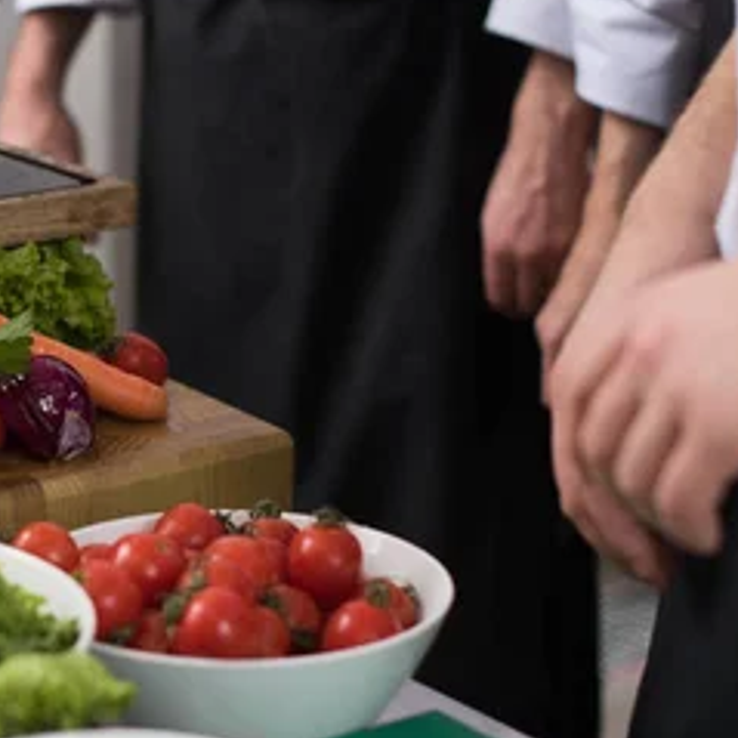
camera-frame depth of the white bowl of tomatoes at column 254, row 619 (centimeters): 160
